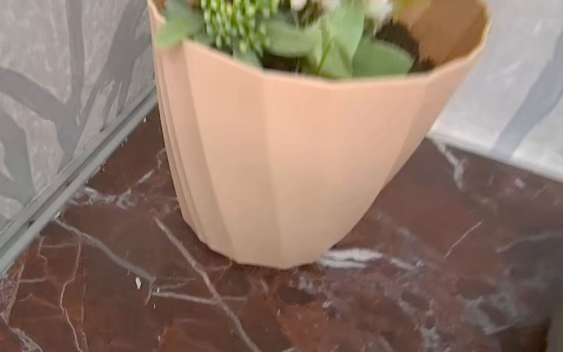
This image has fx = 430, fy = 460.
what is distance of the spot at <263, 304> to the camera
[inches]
Maybe 13.4 in.

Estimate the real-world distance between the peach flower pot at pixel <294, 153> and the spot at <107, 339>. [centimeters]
I'd say 18.0 cm.

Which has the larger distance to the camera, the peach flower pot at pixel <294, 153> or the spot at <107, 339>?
Probably the spot at <107, 339>.

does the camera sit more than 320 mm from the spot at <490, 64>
yes

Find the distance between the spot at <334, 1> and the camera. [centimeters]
About 23.5 cm.

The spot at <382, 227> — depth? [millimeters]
About 417 mm from the camera.

